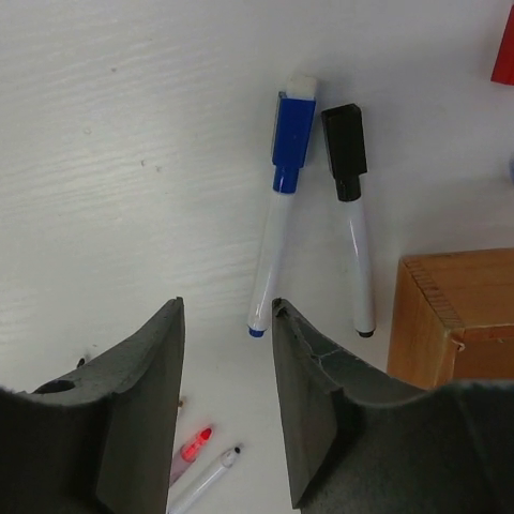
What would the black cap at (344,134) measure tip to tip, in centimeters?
~3.4 centimeters
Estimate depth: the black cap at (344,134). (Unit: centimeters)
~14.4 centimeters
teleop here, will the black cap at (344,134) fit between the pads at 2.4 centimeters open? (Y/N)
Y
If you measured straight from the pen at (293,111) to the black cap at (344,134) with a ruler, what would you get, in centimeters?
~1.9 centimeters
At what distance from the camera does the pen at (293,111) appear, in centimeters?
~14.0 centimeters
